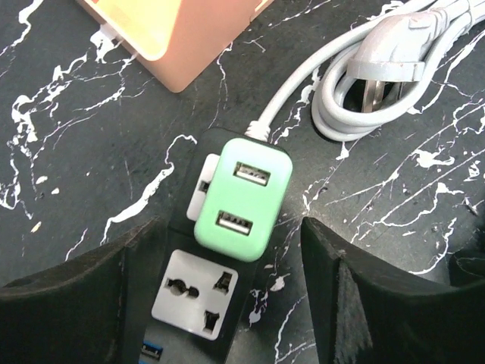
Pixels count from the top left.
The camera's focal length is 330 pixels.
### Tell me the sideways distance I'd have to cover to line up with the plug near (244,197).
Close to 0.007 m to the right.

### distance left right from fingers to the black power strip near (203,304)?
Close to 0.014 m to the left.

